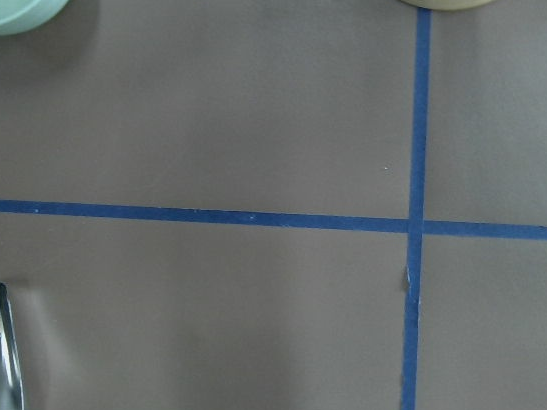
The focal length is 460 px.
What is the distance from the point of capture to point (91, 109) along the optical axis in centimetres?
35.3

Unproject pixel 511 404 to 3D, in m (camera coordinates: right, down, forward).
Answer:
(0.167, 0.140, 0.332)

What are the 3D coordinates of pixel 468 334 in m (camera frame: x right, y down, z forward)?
(0.138, 0.092, 0.334)

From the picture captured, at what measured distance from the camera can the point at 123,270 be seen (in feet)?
1.150

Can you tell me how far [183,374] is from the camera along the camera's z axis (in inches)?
13.66

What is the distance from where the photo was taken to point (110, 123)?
352 millimetres

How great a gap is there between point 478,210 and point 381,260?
3.03 inches

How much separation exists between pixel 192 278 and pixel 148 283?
3.4 centimetres

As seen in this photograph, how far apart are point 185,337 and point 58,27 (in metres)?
0.260

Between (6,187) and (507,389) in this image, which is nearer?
(507,389)

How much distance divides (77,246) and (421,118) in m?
0.276

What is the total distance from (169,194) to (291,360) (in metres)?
0.153

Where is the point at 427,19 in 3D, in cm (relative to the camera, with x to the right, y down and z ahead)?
(11.2, -13.5, 33.8)

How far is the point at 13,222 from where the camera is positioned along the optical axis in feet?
1.170

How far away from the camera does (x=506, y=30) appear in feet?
1.099

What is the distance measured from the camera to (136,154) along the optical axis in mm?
351

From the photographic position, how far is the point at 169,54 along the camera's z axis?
1.148 ft

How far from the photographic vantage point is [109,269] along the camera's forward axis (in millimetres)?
351

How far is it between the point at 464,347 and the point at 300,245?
13.6cm

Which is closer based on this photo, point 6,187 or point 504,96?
point 504,96
